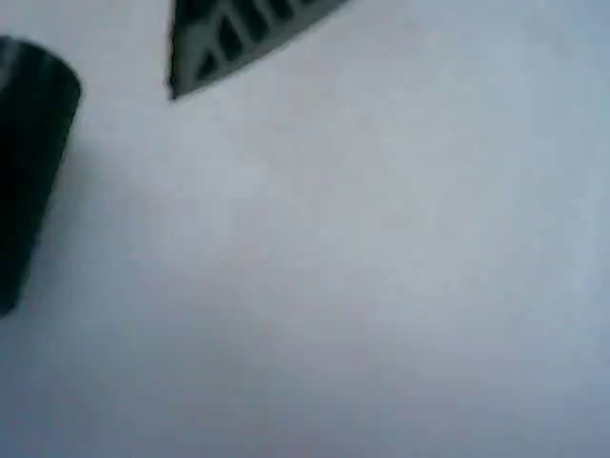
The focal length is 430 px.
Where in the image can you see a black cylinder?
(28, 161)

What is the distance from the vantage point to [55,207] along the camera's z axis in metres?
0.182
